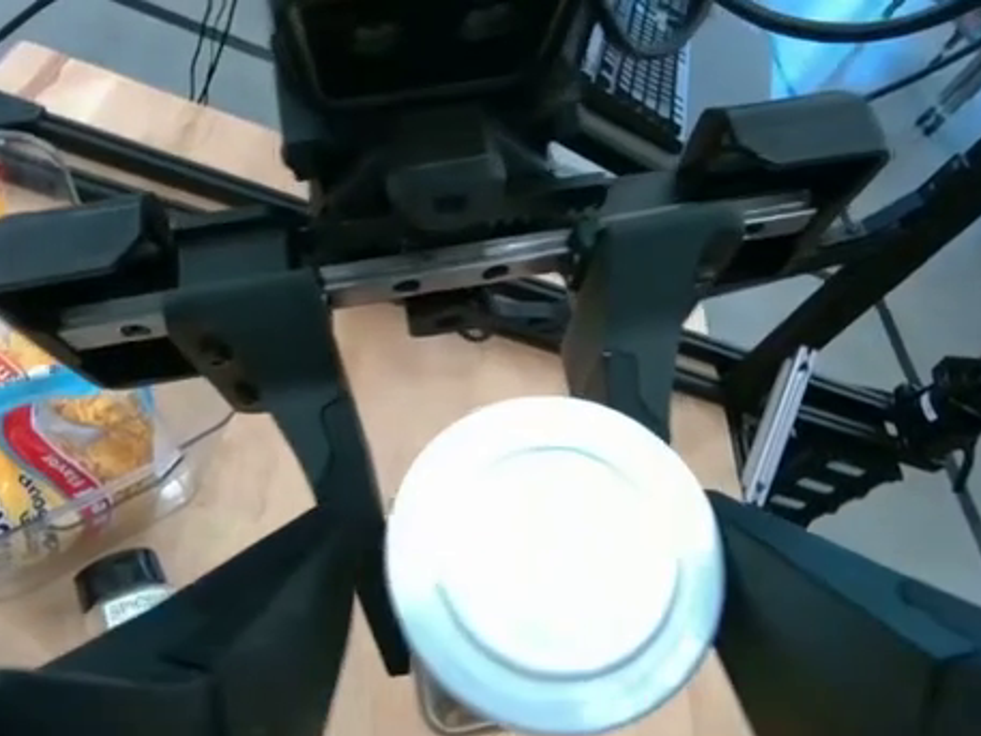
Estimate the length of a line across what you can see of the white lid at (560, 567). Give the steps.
Real size ≈ 4.5 cm
Opposite edges: (385, 567), (724, 567)
Size in the image = 724 - 385 = 339 px
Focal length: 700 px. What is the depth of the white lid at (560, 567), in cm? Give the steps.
Distance = focal length · real size / size in the image = 700 · 4.5 / 339 = 9.3 cm
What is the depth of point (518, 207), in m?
0.14
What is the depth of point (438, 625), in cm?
8.8
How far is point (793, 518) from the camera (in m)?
0.84
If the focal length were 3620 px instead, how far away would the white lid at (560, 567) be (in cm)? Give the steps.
Distance = focal length · real size / size in the image = 3620 · 4.5 / 339 = 48.1 cm
